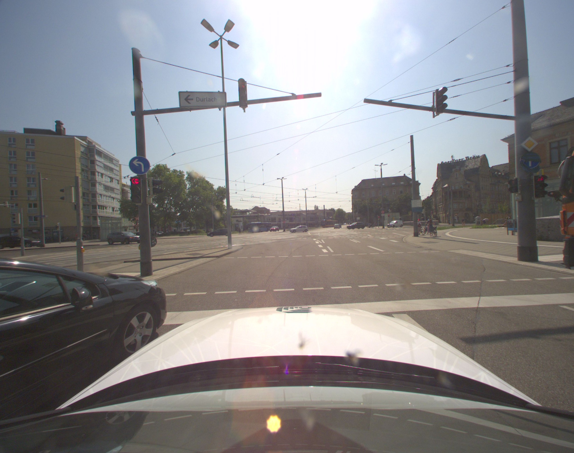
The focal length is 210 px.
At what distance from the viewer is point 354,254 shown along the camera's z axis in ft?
37.1

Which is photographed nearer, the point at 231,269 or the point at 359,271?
the point at 359,271

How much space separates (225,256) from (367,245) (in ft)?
33.0

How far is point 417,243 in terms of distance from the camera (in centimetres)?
1611

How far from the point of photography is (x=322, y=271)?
701cm

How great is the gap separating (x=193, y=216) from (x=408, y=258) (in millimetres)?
65814

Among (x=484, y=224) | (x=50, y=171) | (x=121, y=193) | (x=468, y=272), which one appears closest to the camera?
(x=468, y=272)

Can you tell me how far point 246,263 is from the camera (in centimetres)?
911

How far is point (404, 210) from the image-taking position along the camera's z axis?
7709cm

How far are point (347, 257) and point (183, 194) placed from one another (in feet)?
197

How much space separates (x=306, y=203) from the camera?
77.0 m

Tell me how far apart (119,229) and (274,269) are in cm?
4477

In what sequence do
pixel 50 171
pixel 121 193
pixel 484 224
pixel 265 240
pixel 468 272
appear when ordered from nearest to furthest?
pixel 468 272 → pixel 265 240 → pixel 484 224 → pixel 50 171 → pixel 121 193

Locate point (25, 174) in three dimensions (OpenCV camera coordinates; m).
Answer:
(-55.61, -10.44, 44.96)

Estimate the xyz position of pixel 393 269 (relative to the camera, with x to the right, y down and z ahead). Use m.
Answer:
(3.47, 1.48, 7.24)

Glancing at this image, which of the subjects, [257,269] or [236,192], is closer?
[257,269]

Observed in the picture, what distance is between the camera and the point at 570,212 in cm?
418

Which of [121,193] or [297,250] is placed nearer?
[297,250]

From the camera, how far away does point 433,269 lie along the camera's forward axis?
7183 mm

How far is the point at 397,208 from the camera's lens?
76.8 m

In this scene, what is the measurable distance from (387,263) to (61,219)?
65.7 meters

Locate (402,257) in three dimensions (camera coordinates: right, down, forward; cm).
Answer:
(517, 147, 997)

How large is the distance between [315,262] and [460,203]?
299 ft
